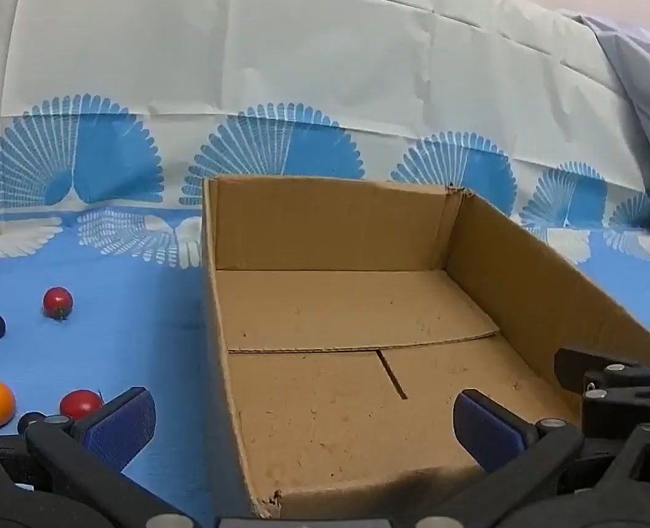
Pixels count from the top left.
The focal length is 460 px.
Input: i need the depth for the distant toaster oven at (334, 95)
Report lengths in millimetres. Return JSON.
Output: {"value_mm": null}
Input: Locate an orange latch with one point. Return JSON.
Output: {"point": null}
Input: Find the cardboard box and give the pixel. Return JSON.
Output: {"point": [357, 364]}
